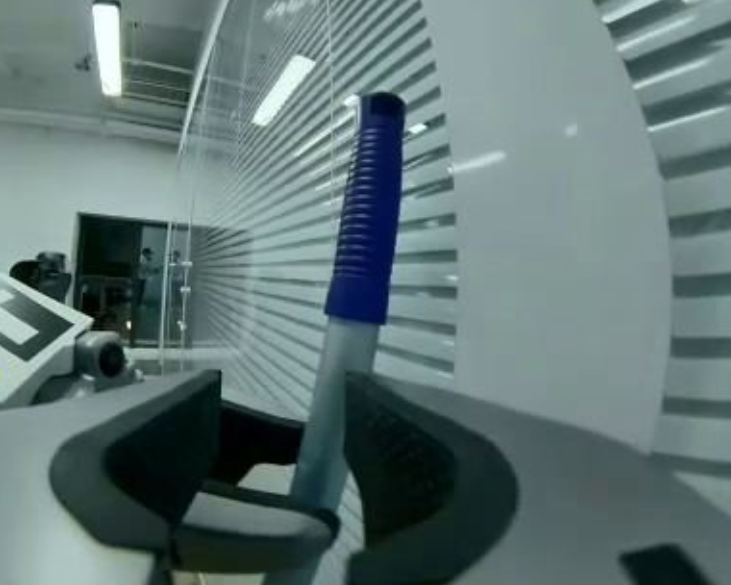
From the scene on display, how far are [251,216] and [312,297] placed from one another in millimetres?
277

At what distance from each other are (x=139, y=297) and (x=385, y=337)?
14.228 ft

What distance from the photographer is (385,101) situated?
14.2 centimetres

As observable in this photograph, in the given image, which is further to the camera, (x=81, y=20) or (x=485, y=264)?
(x=81, y=20)

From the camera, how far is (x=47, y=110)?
5.333 feet

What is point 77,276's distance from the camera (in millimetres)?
2611

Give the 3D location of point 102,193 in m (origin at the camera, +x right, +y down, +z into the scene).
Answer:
(-3.301, -1.168, 2.547)

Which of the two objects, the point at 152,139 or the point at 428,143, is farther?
the point at 152,139

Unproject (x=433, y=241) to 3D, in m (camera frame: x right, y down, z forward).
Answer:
(0.047, -0.033, 0.200)

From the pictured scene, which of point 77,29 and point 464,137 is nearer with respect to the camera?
point 464,137

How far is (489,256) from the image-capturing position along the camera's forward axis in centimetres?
16.7

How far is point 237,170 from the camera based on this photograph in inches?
23.79

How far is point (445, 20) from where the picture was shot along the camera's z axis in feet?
0.529

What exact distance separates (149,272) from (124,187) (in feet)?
4.131

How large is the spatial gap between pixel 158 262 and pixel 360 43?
4242 mm

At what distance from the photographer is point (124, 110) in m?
2.287

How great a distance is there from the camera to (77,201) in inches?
92.04

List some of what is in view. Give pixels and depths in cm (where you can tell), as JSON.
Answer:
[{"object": "pole", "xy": [318, 451]}, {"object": "blue grip", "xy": [370, 210], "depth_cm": 14.1}]
